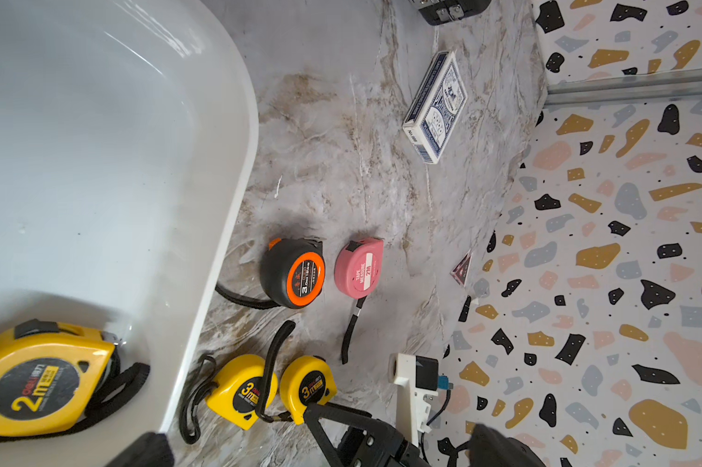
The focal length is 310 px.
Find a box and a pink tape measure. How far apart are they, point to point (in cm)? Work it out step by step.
Box: pixel (442, 96), depth ≈ 34.7 cm
Pink tape measure: pixel (358, 264), depth ≈ 33.0 cm
Offset across the image ≈ 20.0 cm
Depth offset = 34.7 - 33.0 = 1.7 cm
Straight-line distance = sqrt(offset across the image^2 + depth offset^2) = sqrt(20.0^2 + 1.7^2) = 20.1 cm
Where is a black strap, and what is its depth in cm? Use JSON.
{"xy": [358, 307], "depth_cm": 36.6}
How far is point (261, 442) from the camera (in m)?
0.337
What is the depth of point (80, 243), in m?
0.184
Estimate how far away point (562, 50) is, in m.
0.547
